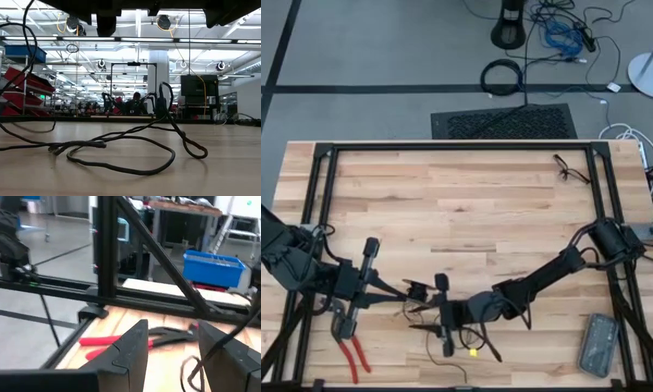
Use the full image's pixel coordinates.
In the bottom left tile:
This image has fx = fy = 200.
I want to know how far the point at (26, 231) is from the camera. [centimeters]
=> About 420.8 cm.
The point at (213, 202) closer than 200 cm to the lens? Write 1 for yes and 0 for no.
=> 0
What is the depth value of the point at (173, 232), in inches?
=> About 122.8 in.
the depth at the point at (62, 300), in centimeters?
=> About 207.9 cm.
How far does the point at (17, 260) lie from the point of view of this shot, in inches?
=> About 19.3 in.
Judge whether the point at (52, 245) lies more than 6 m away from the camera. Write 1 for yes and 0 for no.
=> 0
